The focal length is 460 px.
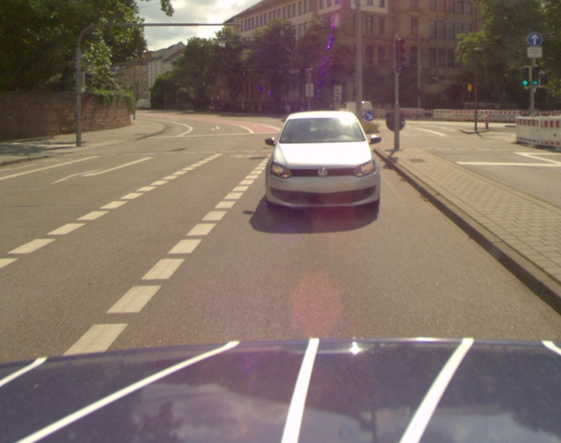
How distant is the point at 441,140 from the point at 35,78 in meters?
18.8

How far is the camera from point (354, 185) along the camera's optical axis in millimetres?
6155

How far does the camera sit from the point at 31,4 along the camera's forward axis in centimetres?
1901

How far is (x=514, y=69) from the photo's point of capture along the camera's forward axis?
5174 centimetres

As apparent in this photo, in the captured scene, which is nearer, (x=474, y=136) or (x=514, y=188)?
(x=514, y=188)

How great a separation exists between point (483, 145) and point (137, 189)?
1362cm

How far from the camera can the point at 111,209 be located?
7963mm

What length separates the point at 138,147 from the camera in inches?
795

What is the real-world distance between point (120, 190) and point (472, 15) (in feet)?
241

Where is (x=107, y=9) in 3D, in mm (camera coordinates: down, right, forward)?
(-11623, -9527, 23963)

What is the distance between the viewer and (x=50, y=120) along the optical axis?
79.5ft

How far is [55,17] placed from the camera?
19759mm

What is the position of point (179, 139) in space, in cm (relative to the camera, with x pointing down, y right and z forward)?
(-442, -523, 2420)

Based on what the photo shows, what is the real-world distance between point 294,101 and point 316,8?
51.9 ft

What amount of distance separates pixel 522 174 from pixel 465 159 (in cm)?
289

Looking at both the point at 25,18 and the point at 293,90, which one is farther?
the point at 293,90

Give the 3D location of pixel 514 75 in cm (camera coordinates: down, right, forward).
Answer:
(-1967, 3257, 5779)

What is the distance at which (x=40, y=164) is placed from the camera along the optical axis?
594 inches

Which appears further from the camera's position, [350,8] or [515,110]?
[350,8]

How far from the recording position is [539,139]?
15.8m

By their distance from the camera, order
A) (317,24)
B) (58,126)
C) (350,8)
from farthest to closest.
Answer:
(350,8) > (317,24) > (58,126)

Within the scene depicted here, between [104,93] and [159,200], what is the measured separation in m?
23.2

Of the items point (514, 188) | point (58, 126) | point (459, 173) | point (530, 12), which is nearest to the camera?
point (514, 188)
